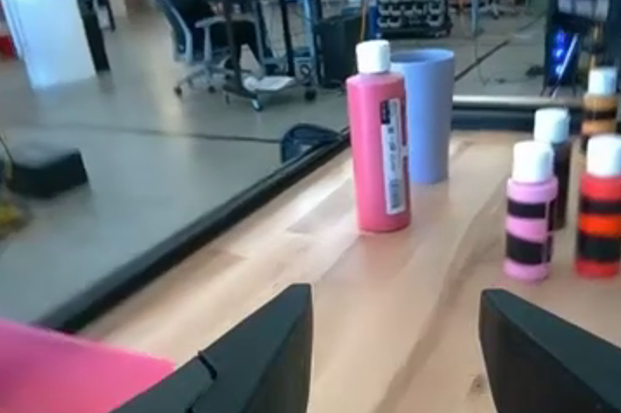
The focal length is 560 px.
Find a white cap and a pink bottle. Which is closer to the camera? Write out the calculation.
White cap: pixel (609, 146), depth ~ 37.7 cm
Pink bottle: pixel (373, 85), depth ~ 44.7 cm
Depths: 37.7 < 44.7
Closer to the camera: white cap
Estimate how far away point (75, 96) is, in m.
4.59
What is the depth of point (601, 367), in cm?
7.2
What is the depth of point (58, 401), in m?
0.31
